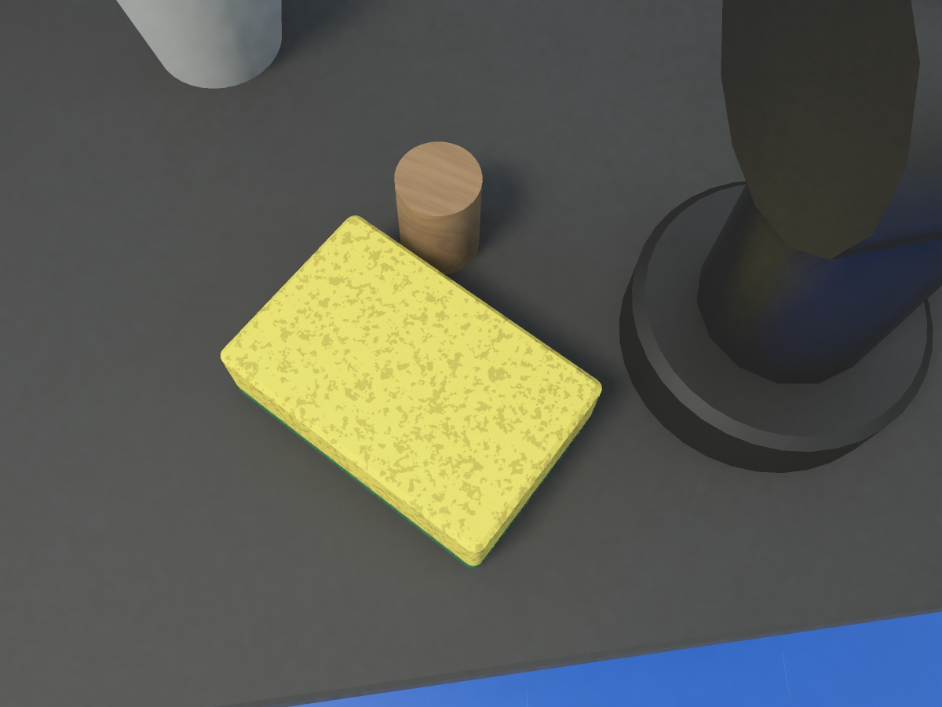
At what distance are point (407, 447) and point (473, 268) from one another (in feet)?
0.312

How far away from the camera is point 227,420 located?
1.107ft

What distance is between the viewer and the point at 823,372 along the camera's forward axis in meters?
0.301

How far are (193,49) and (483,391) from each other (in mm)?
190

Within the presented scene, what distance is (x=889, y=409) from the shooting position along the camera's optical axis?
307 millimetres

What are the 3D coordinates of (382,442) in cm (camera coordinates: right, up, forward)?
(-2.9, -3.0, 30.0)

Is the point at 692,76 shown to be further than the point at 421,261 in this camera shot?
Yes

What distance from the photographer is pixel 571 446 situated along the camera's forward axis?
0.336 meters

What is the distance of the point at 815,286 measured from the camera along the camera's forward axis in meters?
0.253

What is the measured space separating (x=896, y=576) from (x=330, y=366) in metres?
0.214

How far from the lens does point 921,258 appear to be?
228mm

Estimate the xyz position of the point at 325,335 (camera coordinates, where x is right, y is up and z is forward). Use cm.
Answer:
(-5.1, 0.6, 31.5)

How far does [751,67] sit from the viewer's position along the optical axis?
0.217 m

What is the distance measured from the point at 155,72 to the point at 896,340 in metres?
0.325

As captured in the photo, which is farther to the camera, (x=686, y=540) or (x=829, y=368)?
(x=686, y=540)

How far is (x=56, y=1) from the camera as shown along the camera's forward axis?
16.31 inches
